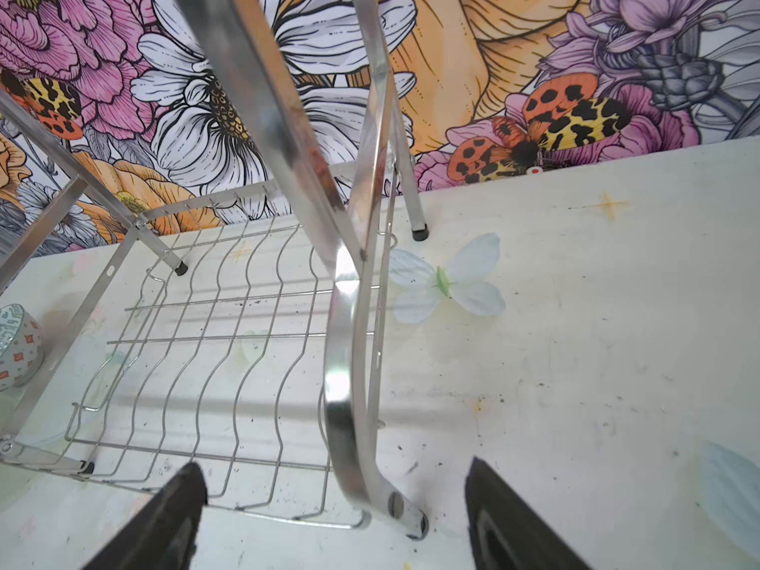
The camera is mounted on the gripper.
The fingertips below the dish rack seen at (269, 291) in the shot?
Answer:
yes
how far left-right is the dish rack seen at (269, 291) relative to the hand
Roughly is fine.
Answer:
3 inches to the left
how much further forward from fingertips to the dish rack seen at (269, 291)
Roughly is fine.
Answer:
about 10 inches
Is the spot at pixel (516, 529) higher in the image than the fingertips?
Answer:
no
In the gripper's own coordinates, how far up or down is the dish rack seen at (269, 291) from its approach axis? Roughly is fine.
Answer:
3 inches down
